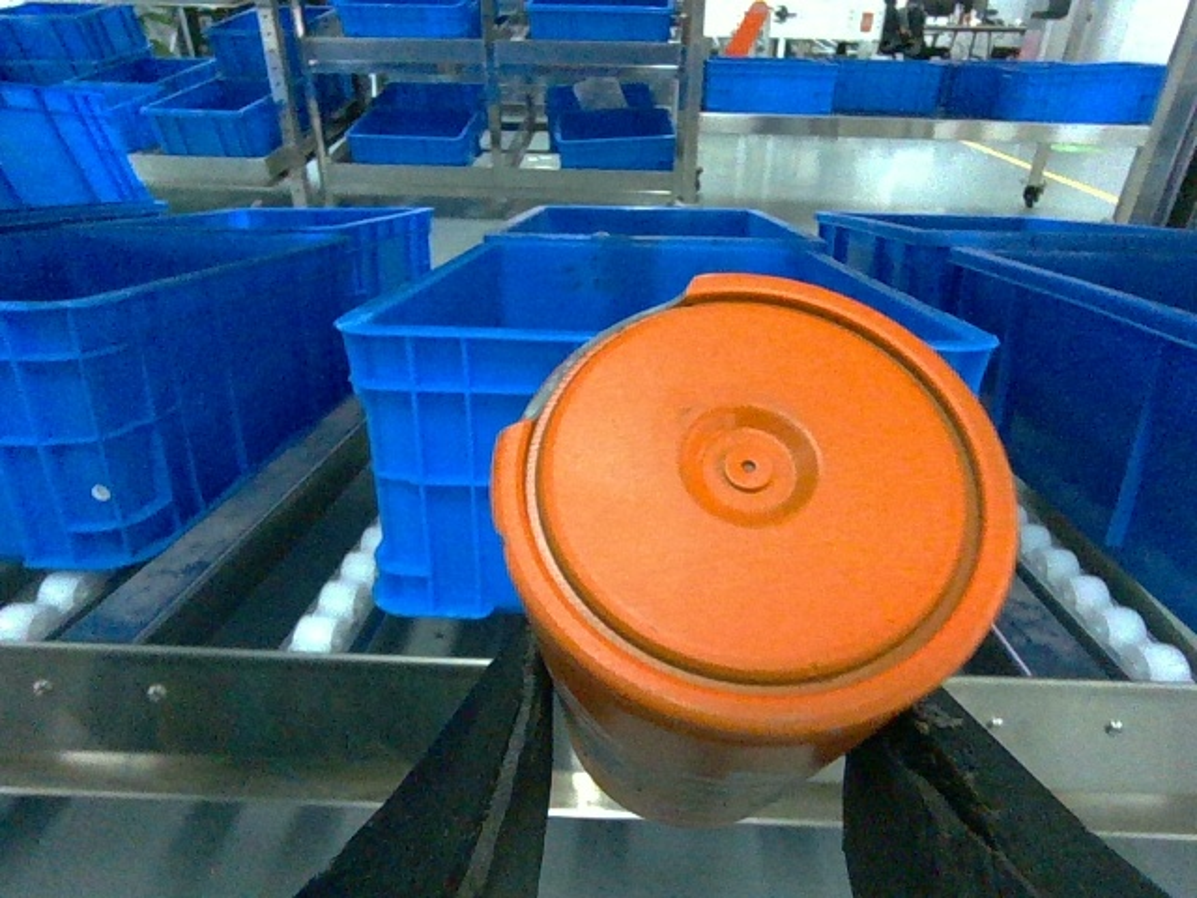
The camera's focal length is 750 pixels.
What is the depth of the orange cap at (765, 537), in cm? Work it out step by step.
Physical span ≈ 4.1 cm
Endpoints: (634, 322), (879, 722)
Span in pixels = √((879 − 634)² + (722 − 322)²) = 469 px
Depth = focal length × physical span / span in pixels = 750 × 4.1 / 469 = 6.6 cm
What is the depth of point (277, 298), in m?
0.619
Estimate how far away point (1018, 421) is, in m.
0.621
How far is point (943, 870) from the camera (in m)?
0.067
